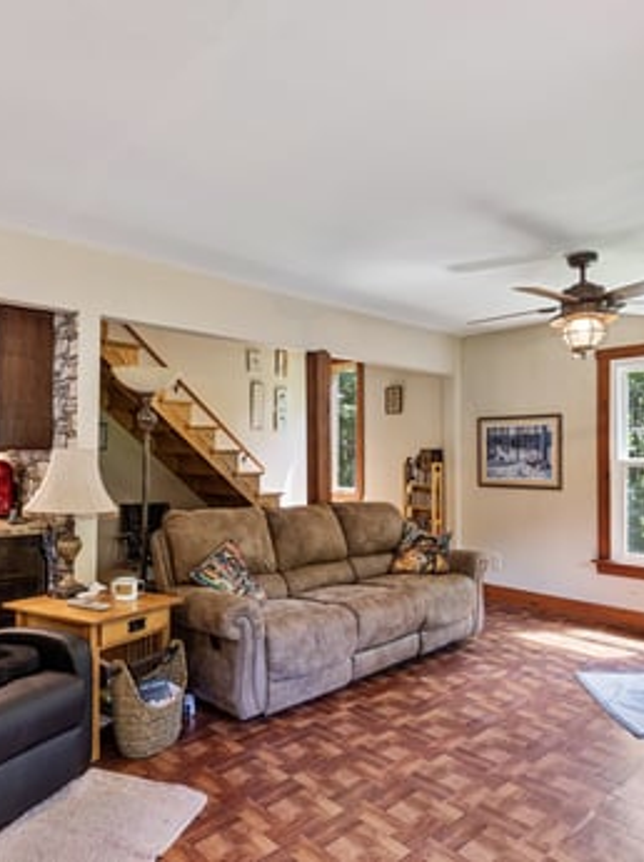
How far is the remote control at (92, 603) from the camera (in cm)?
297.9
